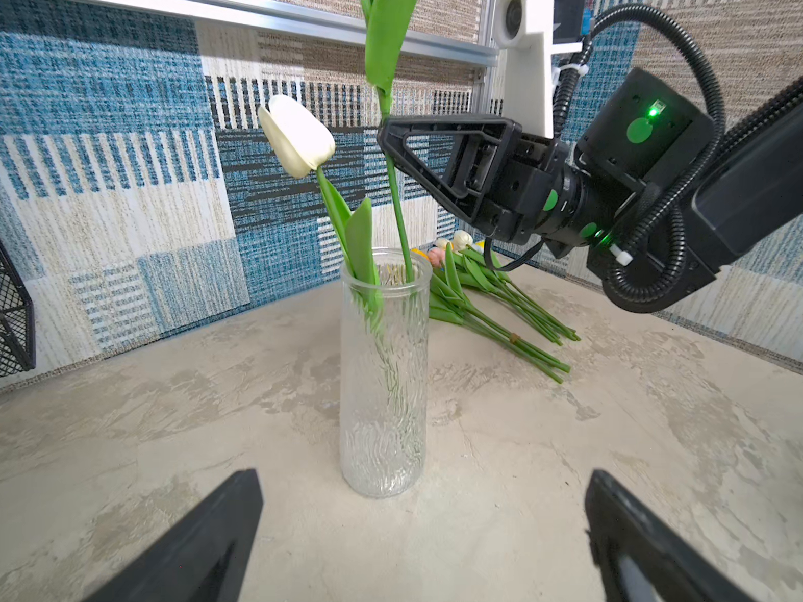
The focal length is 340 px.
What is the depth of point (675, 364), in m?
0.501
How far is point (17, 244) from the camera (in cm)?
38.2
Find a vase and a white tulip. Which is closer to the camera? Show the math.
Vase: pixel (385, 310), depth ≈ 24.6 cm
White tulip: pixel (301, 140), depth ≈ 18.8 cm
Compare the depths: 18.8 < 24.6
Answer: white tulip
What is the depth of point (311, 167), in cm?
19.4
